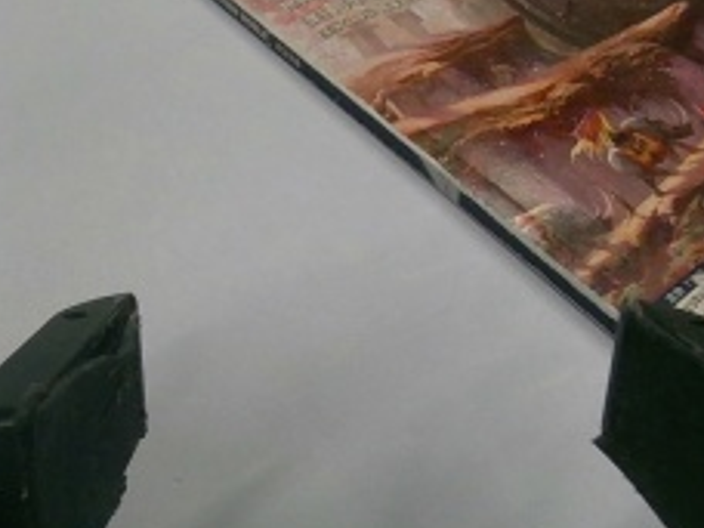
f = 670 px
(1) Who's farther from the camera here, the point at (66,319) or the point at (507,146)?
Options: the point at (507,146) | the point at (66,319)
Solution: the point at (507,146)
(2) Could you check which is nearer to the camera, the point at (446,137) or the point at (291,359)?
Options: the point at (291,359) | the point at (446,137)
Solution: the point at (291,359)
(3) So which is further, the point at (433,131) or the point at (294,362)?
Options: the point at (433,131) | the point at (294,362)
Solution: the point at (433,131)
(4) Has the point at (276,338) got more than 6.4 cm of space between it and the camera?
Options: Yes | No
Solution: Yes
